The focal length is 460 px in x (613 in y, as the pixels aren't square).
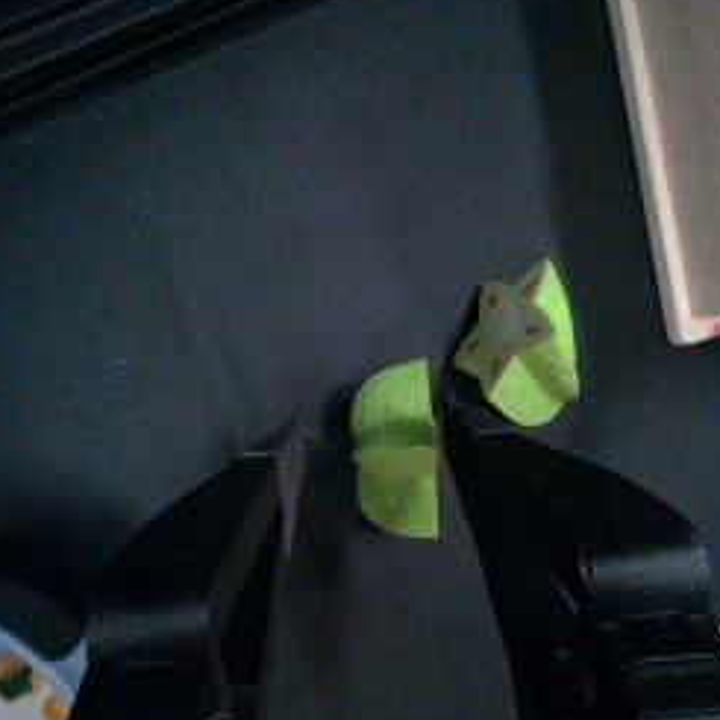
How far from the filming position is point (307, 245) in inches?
8.29

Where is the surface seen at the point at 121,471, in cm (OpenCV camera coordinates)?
(-10.1, 3.6, 19.5)

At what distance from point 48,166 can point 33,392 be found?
0.07m

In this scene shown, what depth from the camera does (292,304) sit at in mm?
209

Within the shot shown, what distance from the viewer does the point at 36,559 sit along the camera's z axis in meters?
0.19

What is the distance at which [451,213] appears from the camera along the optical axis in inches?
8.76

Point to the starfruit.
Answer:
(401, 451)

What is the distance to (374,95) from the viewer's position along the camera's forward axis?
21.8cm

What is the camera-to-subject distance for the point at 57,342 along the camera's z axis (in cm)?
19.2

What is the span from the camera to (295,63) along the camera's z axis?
212 millimetres

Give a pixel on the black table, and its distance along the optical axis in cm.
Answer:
(192, 245), 20.2 cm

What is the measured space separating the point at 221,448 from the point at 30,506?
3.07 inches

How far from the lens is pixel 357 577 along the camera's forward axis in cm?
21.0

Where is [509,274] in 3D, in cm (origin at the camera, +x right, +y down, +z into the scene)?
(7.4, -3.2, 22.7)

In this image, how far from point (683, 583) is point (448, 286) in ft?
0.52

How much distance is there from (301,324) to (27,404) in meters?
0.12
